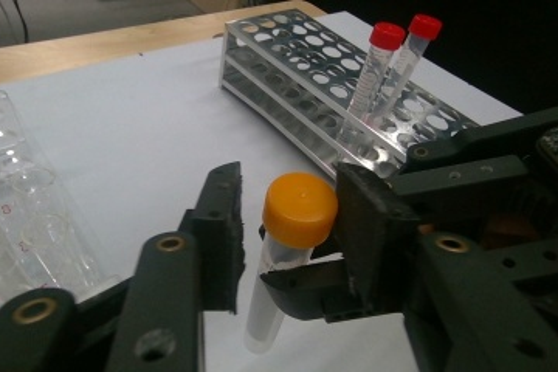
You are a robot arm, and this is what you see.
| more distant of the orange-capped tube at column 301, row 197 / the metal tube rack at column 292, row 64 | The metal tube rack |
